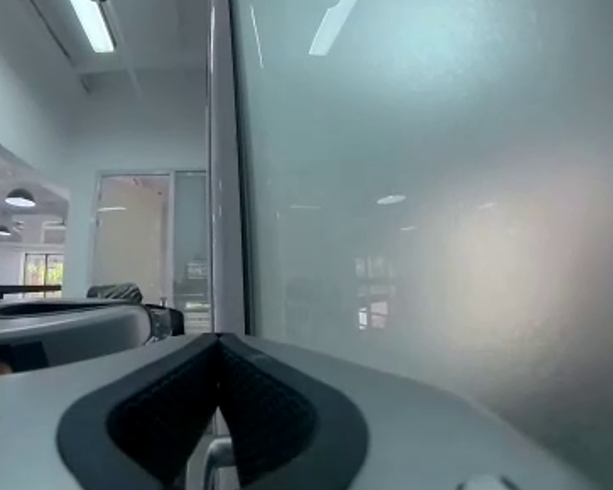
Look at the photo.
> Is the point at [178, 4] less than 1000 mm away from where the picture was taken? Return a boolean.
false
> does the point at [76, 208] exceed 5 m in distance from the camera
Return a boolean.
false
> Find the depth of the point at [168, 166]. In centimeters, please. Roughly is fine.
It's roughly 274 cm from the lens.
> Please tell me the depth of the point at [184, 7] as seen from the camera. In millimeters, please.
About 1735 mm.
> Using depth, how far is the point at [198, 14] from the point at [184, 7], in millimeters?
I get 169 mm.
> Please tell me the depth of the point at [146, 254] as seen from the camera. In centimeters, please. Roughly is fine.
I'd say 270 cm.
